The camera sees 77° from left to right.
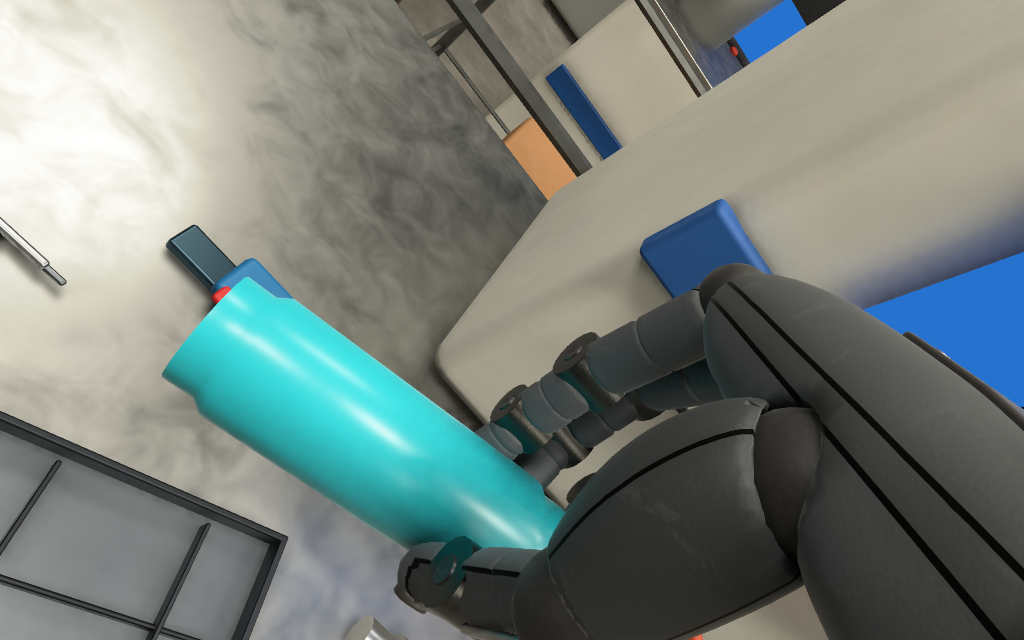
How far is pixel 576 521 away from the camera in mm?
88

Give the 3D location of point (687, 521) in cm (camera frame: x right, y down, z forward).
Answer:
(2.1, 2.4, 7.6)

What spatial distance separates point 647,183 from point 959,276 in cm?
32.9

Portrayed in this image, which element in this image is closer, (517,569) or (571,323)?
(517,569)

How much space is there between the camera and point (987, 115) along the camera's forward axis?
40.6 centimetres

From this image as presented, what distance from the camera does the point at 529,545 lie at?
0.140 metres

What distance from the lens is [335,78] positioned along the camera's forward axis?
2.732ft

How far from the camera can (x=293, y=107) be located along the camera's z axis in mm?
763

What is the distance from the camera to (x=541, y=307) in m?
0.641

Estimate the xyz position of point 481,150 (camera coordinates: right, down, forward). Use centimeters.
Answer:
(-4.8, -26.6, 100.8)

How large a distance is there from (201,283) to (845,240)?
555 millimetres

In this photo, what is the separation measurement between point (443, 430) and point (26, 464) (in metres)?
0.460

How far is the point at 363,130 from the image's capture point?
834 millimetres

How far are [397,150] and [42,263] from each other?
461 mm

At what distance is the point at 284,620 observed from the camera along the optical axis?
0.543 metres

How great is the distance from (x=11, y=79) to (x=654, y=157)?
0.645 metres

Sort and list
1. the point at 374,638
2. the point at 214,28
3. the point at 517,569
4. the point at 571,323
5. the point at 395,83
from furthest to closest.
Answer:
the point at 395,83 > the point at 214,28 > the point at 571,323 > the point at 374,638 > the point at 517,569

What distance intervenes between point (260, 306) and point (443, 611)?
0.221 ft

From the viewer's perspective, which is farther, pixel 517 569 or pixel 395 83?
pixel 395 83

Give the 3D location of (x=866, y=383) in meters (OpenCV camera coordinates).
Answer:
(0.041, 0.007, 0.074)

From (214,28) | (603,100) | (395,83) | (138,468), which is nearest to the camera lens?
(138,468)

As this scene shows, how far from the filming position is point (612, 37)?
2.041 metres
